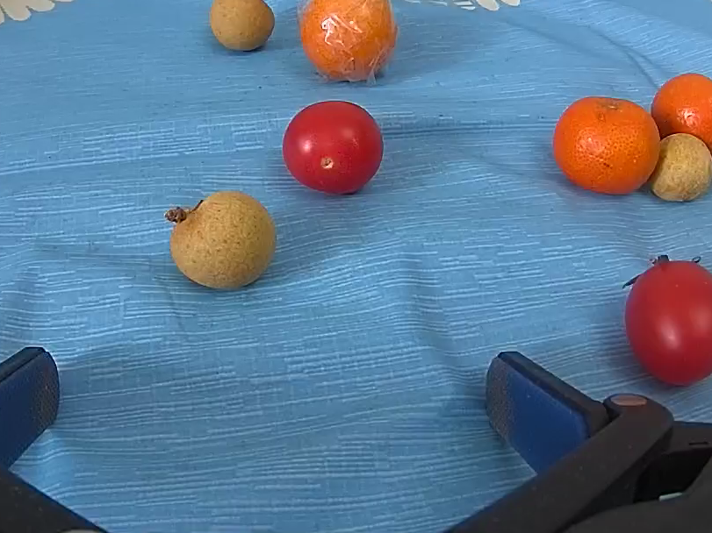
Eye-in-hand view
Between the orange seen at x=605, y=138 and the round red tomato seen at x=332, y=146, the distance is 92 millimetres.
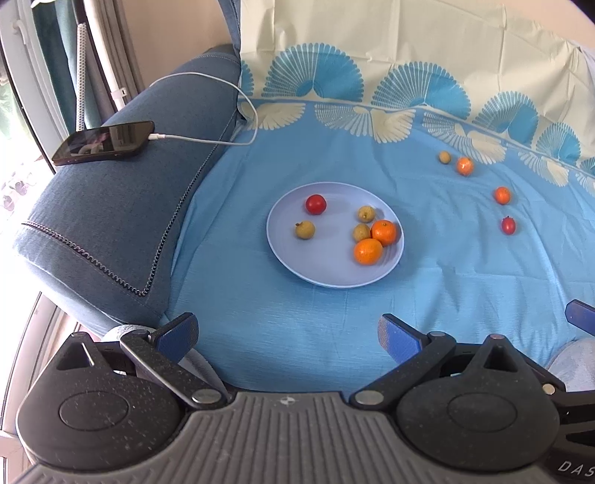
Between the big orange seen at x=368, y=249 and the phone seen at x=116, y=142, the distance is 366 millimetres.
